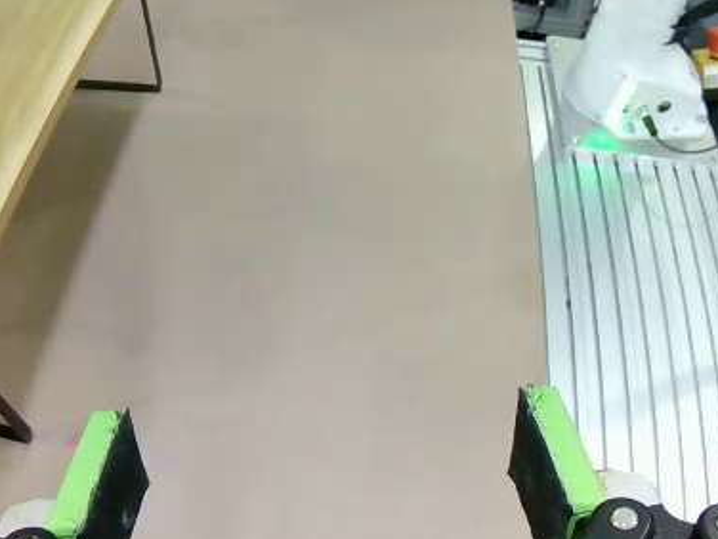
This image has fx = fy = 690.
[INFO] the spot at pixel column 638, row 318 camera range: 756 millimetres
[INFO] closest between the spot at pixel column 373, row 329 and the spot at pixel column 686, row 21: the spot at pixel column 373, row 329
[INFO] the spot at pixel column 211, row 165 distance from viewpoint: 650 millimetres
